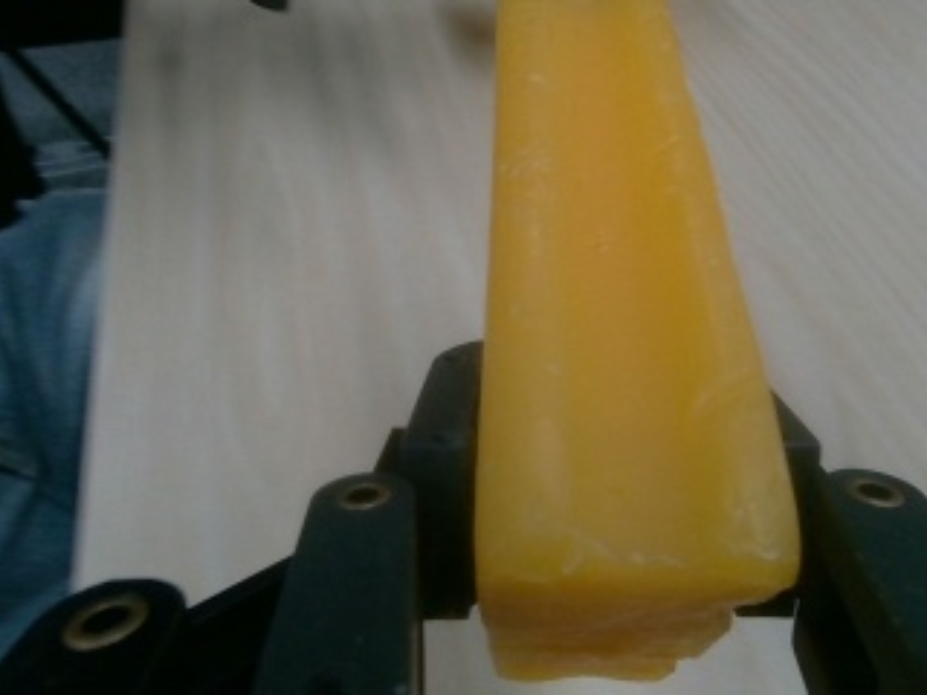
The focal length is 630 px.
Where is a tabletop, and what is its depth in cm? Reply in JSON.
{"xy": [925, 218], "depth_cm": 28.0}
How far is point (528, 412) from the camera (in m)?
0.071
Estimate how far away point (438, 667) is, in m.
0.180
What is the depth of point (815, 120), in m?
0.315
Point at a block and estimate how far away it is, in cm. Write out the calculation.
Location: (615, 334)
Edge pixels: (485, 340), (754, 340)
Apparent span = 754 - 485 = 269 px
Actual span ≈ 3.3 cm
Depth = focal length × actual span / apparent span = 630 × 3.3 / 269 = 7.7 cm
